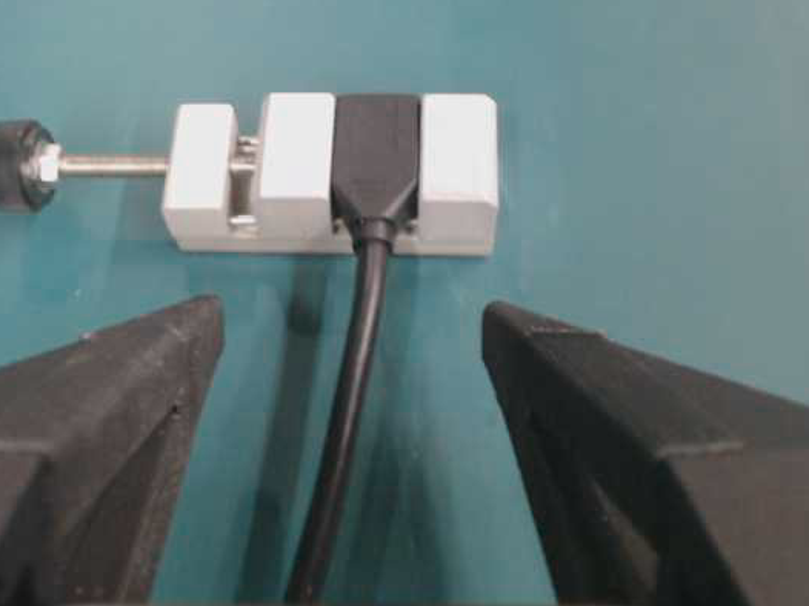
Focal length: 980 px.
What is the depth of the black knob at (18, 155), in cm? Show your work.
Actual size ≈ 1.7 cm
Edge pixels: (18, 120), (18, 211)
Size in pixels = 211 − 120 = 91 px
Distance = focal length × actual size / size in pixels = 980 × 1.7 / 91 = 18.3 cm
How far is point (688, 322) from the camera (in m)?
0.18
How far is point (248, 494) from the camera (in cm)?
17.0
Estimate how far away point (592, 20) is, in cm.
21.4
